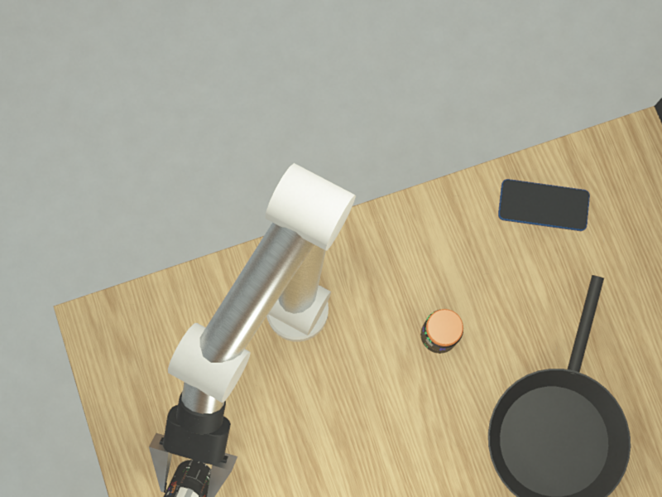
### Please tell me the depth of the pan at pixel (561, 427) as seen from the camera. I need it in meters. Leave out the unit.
1.82

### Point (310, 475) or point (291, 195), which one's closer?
point (291, 195)

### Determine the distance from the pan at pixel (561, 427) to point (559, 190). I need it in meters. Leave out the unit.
0.42

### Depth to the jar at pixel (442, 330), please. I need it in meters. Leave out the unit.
1.76

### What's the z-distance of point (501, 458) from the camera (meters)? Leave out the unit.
1.80

